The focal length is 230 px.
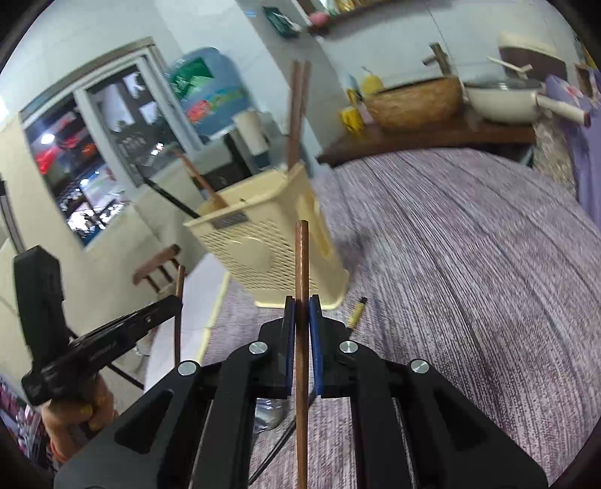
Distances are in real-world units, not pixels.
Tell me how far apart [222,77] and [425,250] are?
937 mm

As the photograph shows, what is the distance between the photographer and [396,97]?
21.44 inches

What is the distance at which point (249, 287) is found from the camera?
297 mm

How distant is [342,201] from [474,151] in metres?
0.325

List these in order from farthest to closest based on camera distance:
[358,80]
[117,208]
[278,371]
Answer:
[358,80] > [117,208] > [278,371]

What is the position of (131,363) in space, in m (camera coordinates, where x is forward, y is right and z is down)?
(0.726, -0.761, 0.542)

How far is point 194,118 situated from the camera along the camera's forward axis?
2.531 ft

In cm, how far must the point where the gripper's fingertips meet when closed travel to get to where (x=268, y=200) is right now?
9.0

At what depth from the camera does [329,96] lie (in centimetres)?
91.3

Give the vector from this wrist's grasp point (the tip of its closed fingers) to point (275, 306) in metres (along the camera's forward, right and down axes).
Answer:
(0.170, -0.034, 0.047)

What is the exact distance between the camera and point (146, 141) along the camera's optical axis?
0.856 metres

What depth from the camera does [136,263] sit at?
809 mm

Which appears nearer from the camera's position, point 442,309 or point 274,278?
point 442,309

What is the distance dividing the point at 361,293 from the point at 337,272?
0.037m

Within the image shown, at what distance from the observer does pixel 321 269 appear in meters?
0.232

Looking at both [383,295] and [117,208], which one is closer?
[383,295]

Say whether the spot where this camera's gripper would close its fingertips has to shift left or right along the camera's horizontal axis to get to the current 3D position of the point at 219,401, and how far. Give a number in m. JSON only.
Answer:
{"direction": "left", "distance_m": 0.023}

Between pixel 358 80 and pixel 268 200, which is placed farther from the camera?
pixel 358 80

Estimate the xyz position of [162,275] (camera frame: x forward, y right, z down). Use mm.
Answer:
(840, -579, 134)

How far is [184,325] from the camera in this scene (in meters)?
0.363

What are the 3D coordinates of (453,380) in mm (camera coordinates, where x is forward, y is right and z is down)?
(132, 125, 111)

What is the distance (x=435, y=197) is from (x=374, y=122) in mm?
764

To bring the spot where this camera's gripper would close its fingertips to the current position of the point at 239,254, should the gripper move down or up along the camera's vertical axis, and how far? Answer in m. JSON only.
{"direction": "up", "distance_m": 0.025}

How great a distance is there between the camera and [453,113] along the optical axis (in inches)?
21.12

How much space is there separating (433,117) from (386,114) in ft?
0.515

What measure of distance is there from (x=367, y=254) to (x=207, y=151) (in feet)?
2.575

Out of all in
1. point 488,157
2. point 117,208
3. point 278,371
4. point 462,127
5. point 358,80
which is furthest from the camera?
point 358,80
